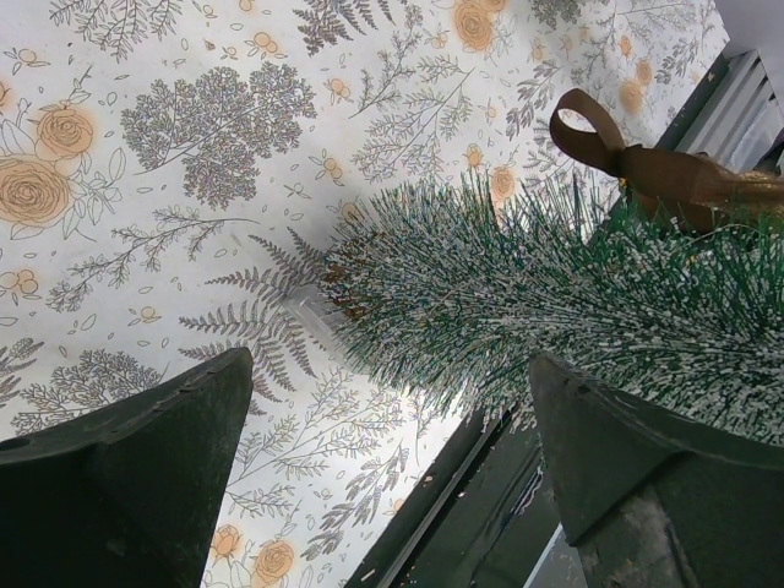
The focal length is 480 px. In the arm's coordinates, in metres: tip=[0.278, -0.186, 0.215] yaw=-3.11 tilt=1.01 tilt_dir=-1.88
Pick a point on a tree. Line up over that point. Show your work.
Tree: at (515, 295)
Going straight down, the gripper lands at: (250, 339)
Offset right in the picture ≈ 0.066 m
Offset up in the picture ≈ 0.024 m
Picture right, in the arm's axes = (cos(yaw), sin(yaw)) = (cos(-3.11), sin(-3.11)) = (-1.000, -0.032)
Picture up, in the arm's axes = (-sin(yaw), cos(yaw)) = (0.032, -1.000)
Move = offset right · picture right + offset up · picture up = 0.066 · (-1.000, -0.032) + 0.024 · (0.032, -1.000) = (-0.065, -0.026) m
Target = tip + move = (0.278, -0.186) + (-0.065, -0.026) = (0.213, -0.212) m
Distance to move = √((-0.065)² + (-0.026)²) = 0.070 m
Already lined up (within 0.02 m)? 0.070 ≥ 0.02, so no
